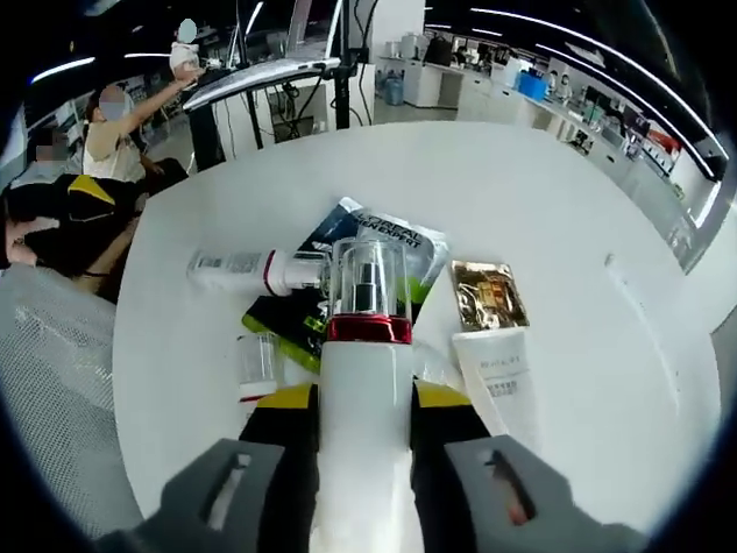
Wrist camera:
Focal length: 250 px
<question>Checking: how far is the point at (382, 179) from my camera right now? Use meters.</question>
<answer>about 0.281 m</answer>
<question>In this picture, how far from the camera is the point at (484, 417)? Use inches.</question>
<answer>about 4.7 in</answer>
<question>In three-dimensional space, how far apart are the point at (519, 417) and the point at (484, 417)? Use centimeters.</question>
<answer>about 2.3 cm</answer>
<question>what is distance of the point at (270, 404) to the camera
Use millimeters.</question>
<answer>about 81 mm</answer>
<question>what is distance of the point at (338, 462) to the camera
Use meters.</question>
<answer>about 0.076 m</answer>
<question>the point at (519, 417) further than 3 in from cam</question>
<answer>yes</answer>
